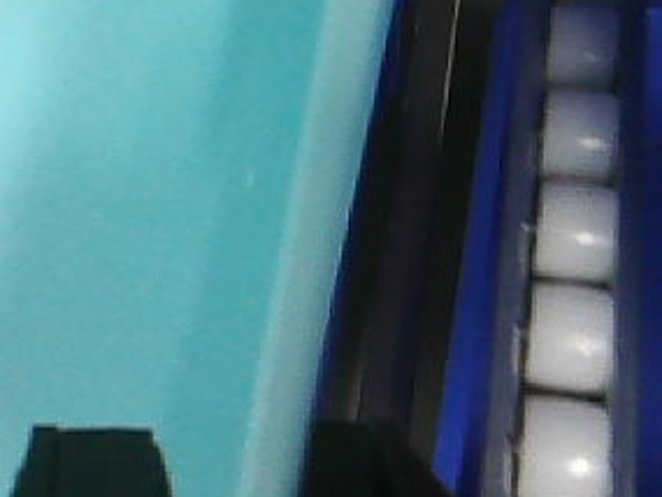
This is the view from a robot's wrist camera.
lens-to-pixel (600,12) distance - 16.7 inches
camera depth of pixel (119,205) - 8.0 inches
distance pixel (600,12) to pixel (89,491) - 14.2 inches
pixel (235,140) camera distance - 8.6 inches
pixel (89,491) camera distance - 3.9 inches
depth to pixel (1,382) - 7.8 inches
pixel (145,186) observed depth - 8.1 inches
